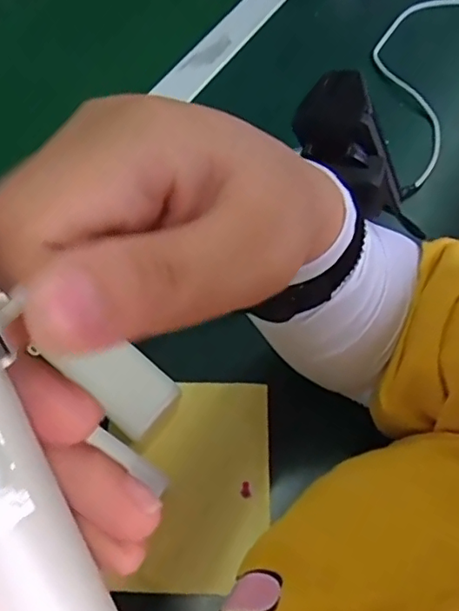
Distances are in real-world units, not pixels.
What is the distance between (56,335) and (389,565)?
180 mm

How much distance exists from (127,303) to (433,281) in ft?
0.727

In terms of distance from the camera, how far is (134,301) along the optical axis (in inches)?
4.32

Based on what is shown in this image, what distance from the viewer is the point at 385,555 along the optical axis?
9.08 inches

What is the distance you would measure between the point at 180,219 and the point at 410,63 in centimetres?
66.7

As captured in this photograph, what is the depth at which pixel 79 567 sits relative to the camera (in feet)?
0.413

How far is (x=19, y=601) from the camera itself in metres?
0.110

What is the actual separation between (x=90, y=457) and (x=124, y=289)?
0.042m

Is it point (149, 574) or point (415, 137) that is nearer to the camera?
point (149, 574)

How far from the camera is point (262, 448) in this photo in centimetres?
35.3

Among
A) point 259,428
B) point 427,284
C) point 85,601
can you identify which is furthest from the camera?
point 259,428

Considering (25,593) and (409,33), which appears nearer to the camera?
(25,593)

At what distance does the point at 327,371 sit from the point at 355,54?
0.408 metres

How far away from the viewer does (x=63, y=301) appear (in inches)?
4.14

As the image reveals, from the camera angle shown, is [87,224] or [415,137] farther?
[415,137]

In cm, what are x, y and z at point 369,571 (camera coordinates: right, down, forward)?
(5.4, 10.2, 23.2)

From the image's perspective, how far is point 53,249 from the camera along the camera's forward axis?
113 mm

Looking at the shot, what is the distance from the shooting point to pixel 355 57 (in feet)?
1.920

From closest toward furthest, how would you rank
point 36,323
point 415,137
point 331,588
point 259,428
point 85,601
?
point 36,323, point 85,601, point 331,588, point 259,428, point 415,137

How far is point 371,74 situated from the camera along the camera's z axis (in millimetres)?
567

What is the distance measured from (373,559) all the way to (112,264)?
18.1cm

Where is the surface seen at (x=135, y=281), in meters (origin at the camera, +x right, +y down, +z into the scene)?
(-0.018, -0.005, 0.110)

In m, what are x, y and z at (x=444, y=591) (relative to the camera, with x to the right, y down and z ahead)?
(0.073, 0.097, 0.206)
